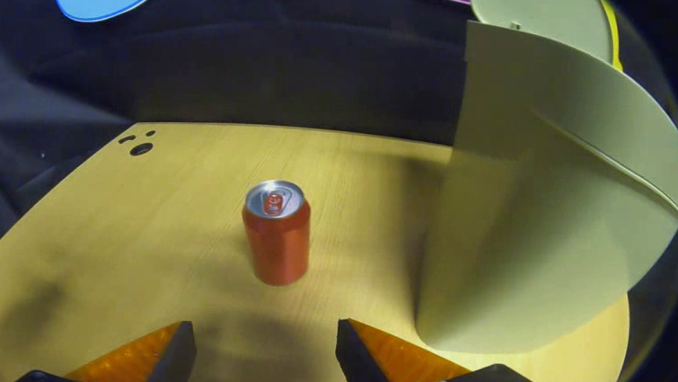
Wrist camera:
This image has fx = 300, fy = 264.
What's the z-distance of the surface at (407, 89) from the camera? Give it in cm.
Around 45.9 cm
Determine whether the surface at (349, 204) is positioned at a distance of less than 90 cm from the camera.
Yes
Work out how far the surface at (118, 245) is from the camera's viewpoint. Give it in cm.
Around 31.3 cm
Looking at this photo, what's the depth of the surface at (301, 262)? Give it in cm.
Around 28.5 cm
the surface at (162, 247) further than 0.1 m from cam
Yes
